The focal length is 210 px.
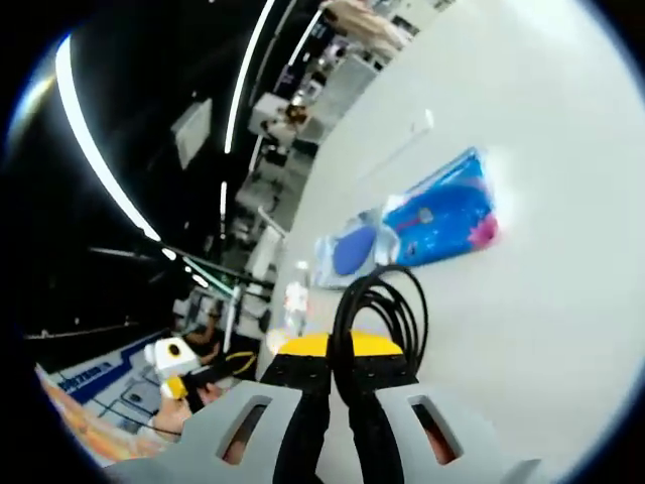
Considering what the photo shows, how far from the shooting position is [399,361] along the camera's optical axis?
7.7 centimetres

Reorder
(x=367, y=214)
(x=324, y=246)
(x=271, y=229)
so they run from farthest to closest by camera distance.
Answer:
(x=271, y=229) → (x=324, y=246) → (x=367, y=214)

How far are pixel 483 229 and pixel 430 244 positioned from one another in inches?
2.33

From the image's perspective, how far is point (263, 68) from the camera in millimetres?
3019

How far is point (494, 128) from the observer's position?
16.4 centimetres

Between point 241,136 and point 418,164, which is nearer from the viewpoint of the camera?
point 418,164

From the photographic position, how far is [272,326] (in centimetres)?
65.4

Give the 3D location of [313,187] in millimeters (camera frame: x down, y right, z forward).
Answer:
(-200, -80, 847)

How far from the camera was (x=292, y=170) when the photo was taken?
3.995 m

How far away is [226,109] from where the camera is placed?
3.131m

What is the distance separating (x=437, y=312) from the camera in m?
0.170

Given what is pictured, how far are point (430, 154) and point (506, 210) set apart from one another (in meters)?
0.151

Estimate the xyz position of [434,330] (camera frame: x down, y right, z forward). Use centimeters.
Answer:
(8.5, 9.1, 16.4)

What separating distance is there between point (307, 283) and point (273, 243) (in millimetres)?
1762

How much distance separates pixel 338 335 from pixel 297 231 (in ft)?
2.332

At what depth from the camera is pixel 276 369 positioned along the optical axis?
0.068 m
